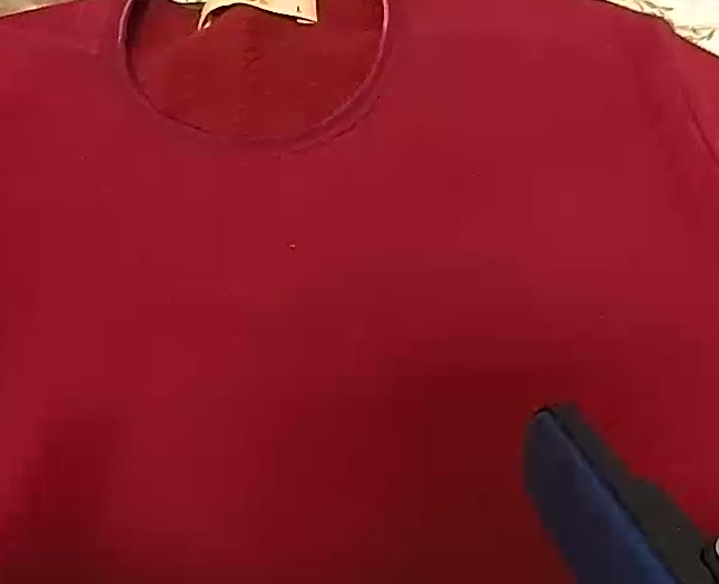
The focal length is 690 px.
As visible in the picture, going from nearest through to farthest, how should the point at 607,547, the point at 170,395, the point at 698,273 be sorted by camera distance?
1. the point at 607,547
2. the point at 170,395
3. the point at 698,273

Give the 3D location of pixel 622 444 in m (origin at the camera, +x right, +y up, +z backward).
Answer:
(0.060, -0.035, -0.144)

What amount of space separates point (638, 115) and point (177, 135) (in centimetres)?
14.7

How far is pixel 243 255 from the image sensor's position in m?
0.171

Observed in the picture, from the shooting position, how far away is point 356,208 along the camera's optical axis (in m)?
0.181

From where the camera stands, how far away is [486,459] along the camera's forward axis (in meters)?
0.143

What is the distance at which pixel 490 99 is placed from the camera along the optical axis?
208 millimetres

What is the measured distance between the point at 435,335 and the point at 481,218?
1.49 inches

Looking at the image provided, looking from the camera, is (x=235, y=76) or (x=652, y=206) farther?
(x=235, y=76)

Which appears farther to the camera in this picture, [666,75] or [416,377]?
[666,75]

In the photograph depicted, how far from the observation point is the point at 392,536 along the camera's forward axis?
13.2 centimetres

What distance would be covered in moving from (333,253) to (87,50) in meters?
0.128

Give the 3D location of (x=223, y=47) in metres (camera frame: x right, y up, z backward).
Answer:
(-0.047, 0.087, -0.228)

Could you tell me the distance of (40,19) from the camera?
235 millimetres

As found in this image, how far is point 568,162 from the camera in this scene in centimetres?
19.2

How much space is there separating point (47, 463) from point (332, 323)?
0.072 meters

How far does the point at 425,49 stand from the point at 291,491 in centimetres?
15.4

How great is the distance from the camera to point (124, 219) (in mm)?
175

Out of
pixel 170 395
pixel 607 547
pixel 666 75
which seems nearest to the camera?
pixel 607 547

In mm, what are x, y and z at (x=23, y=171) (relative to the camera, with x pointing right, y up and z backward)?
(-98, 34, -182)

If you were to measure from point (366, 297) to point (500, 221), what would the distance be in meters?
0.043

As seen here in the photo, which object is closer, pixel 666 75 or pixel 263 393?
pixel 263 393

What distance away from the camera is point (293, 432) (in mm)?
144
